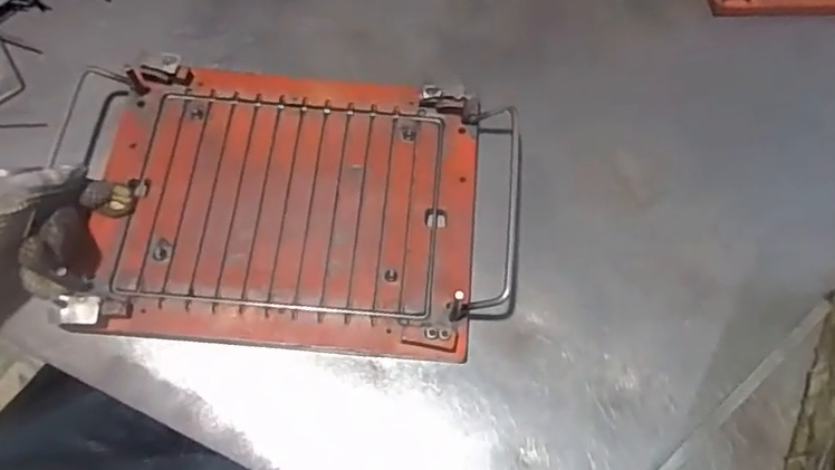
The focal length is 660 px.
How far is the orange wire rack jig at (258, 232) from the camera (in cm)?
53.6
